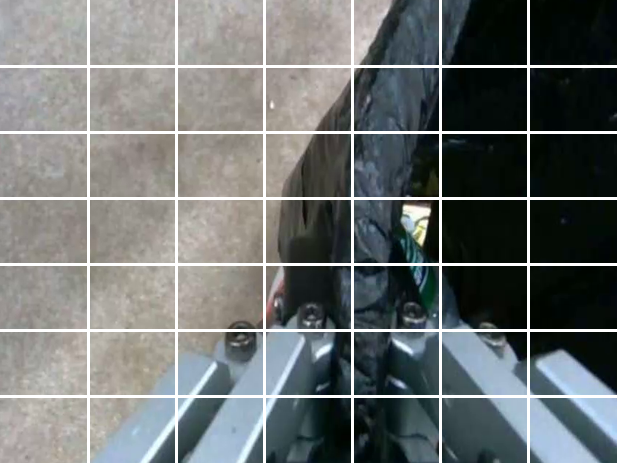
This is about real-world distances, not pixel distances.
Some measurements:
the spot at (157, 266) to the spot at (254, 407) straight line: 0.260 m
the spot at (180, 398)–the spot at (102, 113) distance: 0.298 m
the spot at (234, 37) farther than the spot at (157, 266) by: 0.060 m
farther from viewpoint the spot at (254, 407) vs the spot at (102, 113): the spot at (102, 113)
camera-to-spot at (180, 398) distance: 0.073 m
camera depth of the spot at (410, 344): 0.093 m
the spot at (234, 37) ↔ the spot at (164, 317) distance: 0.216 m
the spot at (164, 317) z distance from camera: 0.296 m
